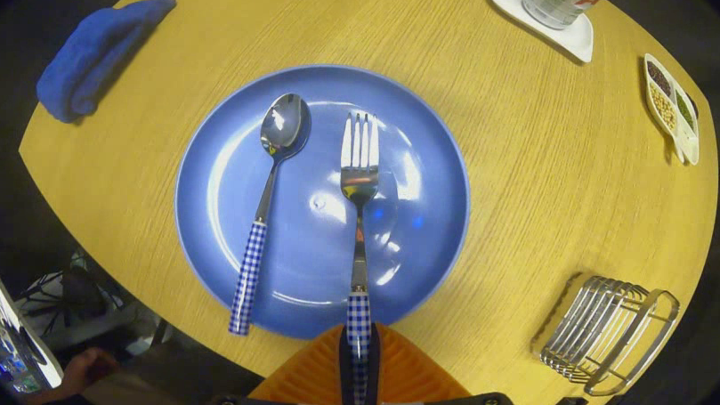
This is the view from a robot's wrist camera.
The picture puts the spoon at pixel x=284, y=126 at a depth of 17.7cm.
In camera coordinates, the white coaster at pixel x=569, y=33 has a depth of 17.8cm.
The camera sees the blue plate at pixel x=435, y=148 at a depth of 17.5cm.
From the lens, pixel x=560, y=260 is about 17.6cm away.
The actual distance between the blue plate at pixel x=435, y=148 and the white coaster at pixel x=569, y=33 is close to 21.7cm.
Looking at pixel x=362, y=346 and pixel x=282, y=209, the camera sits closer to pixel x=362, y=346.
